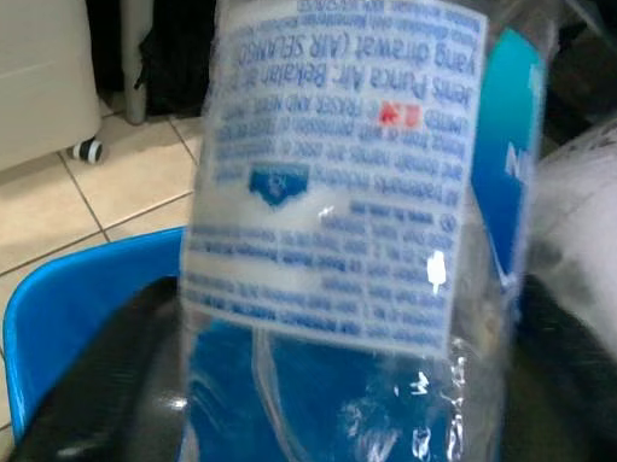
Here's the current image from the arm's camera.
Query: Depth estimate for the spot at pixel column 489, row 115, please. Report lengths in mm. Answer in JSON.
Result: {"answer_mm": 65}
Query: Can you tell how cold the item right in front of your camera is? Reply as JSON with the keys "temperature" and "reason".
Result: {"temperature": null, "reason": "I can't tell how cold it is from a photo."}
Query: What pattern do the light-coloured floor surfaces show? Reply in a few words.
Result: Square tiles with darker grout lines
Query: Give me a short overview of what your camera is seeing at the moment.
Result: A clear plastic bottle with a printed label, seen upside down, fills the middle of the view, with blurry dark shapes on either side near the bottom. Behind it is a blue container on a beige tiled floor. A pale piece of furniture on a small caster wheel stands at the upper left.
